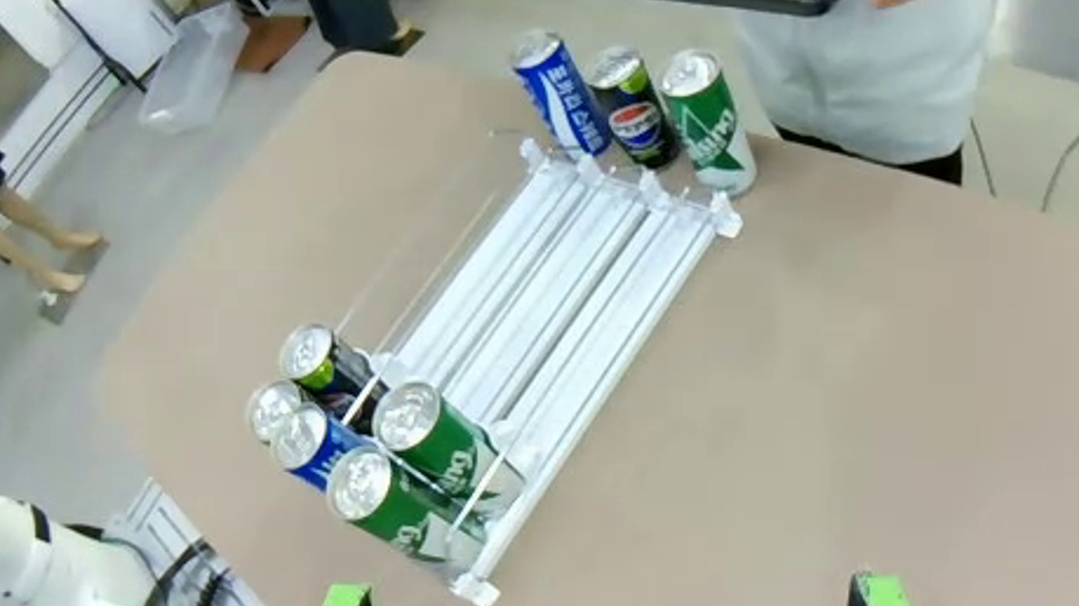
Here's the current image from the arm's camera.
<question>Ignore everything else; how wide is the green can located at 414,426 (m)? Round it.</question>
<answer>0.05 metres</answer>
